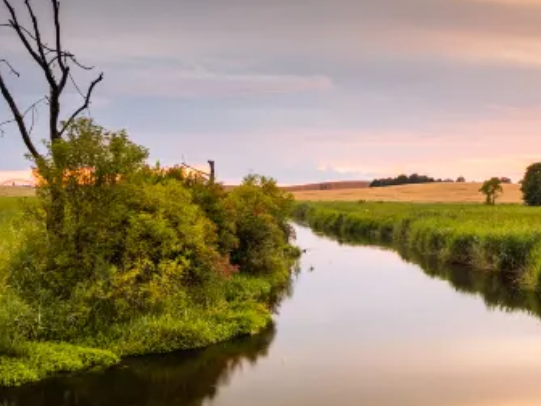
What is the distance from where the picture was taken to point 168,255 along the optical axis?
59.9 feet

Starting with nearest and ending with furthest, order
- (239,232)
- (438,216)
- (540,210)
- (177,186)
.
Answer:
(177,186), (239,232), (438,216), (540,210)

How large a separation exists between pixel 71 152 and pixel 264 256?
35.5 ft

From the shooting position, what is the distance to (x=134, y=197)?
1762 cm

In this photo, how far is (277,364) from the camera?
619 inches

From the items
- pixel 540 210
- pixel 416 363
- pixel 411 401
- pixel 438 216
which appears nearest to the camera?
pixel 411 401

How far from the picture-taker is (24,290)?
16671 mm

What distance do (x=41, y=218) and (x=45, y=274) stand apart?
1342 millimetres

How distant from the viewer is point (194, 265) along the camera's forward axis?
19372 mm

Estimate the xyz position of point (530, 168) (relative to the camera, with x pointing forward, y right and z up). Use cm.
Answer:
(7613, 2793, 368)

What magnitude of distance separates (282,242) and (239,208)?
16.8ft

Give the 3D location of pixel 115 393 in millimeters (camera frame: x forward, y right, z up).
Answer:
(13350, -2730, -3368)

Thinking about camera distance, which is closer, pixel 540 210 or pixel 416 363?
pixel 416 363

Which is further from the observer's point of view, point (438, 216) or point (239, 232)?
point (438, 216)

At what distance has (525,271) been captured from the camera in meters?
26.6

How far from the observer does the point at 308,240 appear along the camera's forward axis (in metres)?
50.3

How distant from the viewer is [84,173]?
17353mm

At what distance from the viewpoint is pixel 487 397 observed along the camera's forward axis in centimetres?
1350

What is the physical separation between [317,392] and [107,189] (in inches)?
279

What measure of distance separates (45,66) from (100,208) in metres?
9.23

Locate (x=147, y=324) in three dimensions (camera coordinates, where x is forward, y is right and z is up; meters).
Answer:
(16.63, -2.72, -2.69)

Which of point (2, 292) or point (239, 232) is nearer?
point (2, 292)

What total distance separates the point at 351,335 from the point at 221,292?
393 cm
